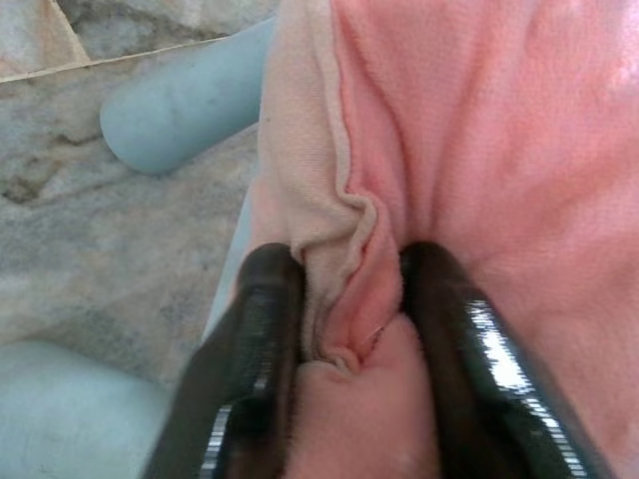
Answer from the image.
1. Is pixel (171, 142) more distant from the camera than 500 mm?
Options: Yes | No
No
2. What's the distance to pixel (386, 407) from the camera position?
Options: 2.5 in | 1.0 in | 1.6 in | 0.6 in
2.5 in
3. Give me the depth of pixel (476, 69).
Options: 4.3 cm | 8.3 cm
8.3 cm
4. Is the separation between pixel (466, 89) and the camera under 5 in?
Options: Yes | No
Yes
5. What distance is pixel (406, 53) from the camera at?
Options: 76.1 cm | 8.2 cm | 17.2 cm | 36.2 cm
8.2 cm
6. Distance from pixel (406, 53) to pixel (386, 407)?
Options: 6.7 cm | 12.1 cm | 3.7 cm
6.7 cm
